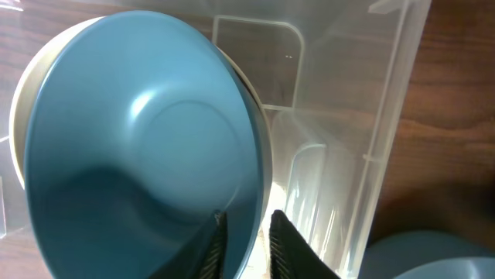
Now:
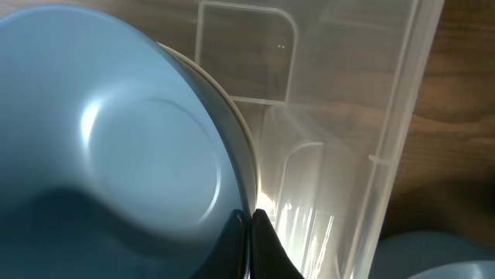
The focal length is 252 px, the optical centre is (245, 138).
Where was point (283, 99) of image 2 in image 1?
[290, 105]
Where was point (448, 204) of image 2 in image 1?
[447, 207]
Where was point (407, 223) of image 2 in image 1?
[408, 224]
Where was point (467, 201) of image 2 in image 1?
[465, 204]
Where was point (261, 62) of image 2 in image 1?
[270, 71]
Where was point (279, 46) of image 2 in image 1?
[287, 56]
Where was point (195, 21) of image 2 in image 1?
[210, 32]
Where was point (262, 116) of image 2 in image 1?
[271, 120]
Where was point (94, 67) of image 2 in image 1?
[125, 75]
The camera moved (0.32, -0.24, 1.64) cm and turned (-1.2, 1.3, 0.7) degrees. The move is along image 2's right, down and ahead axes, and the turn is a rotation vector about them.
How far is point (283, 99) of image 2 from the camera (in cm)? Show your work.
In image 1: (290, 105)
Lens distortion: small
Without the rotation = (290, 105) rotated by (1.2, -1.3, -0.7) degrees = (284, 99)
Parallax in x = 284 − 283 = 1 px, too small to triangulate
Depth by eye ≈ 20.4 cm
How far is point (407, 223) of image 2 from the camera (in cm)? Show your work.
In image 1: (408, 224)
Lens distortion: small
Without the rotation = (408, 224) rotated by (1.2, -1.3, -0.7) degrees = (400, 215)
Parallax in y = 215 − 223 = -8 px, too small to triangulate
Depth by eye ≈ 22.6 cm
